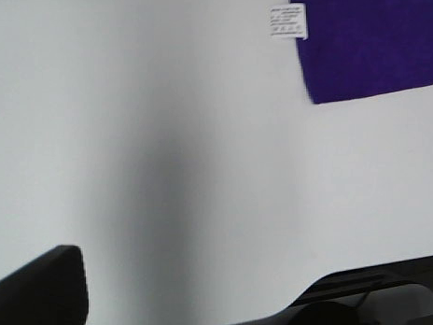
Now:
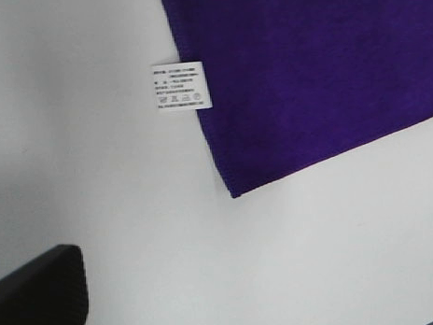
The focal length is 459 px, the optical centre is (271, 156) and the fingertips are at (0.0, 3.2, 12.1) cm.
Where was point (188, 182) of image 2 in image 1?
[283, 88]
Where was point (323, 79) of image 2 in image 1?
[390, 32]
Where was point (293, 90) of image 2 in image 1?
[367, 36]
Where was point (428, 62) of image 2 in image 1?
out of view
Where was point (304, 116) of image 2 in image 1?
[373, 57]
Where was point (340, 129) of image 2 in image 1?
[400, 72]
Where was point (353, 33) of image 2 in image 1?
[418, 1]
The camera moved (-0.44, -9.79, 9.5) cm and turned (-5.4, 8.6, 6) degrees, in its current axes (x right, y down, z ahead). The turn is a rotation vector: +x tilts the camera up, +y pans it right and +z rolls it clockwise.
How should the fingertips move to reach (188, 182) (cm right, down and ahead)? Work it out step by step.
In image 1: (283, 88)
Lens distortion: small
Corrected for the turn = (283, 88) rotated by (5.4, -8.6, -6) degrees = (204, 45)
Shift in y = 45 - 182 = -137 px
Pixels from centre = 45 - 156 = -111 px
Depth = (focal length · move down - pixels from centre · move ahead) / shift = (459 · (-9.79) - (-111) · 9.5) / (-137) = (-4493.61 - (-1054.5)) / (-137) = -3439.11 / (-137) = 25.1 cm
Right of the camera = (x - centre x) · depth / focal length = (188 - 271) · 25.1 / 459 = -4.5 cm
Down from the camera = (y - centre y) · depth / focal length = (182 - 156) · 25.1 / 459 = 1.4 cm
Offset = (right, down, depth) - fingertips = (-4.5, 1.4, 25.1) - (0.0, 3.2, 12.1) = (-4.5, -1.8, 13.0) cm
Between the fingers? no
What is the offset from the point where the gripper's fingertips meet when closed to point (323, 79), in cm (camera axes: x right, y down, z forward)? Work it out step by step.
In image 1: (390, 32)
Lens distortion: small
Corrected for the turn = (390, 32) rotated by (5.4, -8.6, -6) degrees = (306, -20)
Shift in y = -20 - 79 = -99 px
Pixels from centre = -20 - 156 = -176 px
Depth = (focal length · move down - pixels from centre · move ahead) / shift = (459 · (-9.79) - (-176) · 9.5) / (-99) = (-4493.61 - (-1672)) / (-99) = -2821.61 / (-99) = 28.5 cm
Right of the camera = (x - centre x) · depth / focal length = (323 - 271) · 28.5 / 459 = 3.2 cm
Down from the camera = (y - centre y) · depth / focal length = (79 - 156) · 28.5 / 459 = -4.8 cm
Offset = (right, down, depth) - fingertips = (3.2, -4.8, 28.5) - (0.0, 3.2, 12.1) = (3.2, -8.0, 16.4) cm
Between the fingers? no
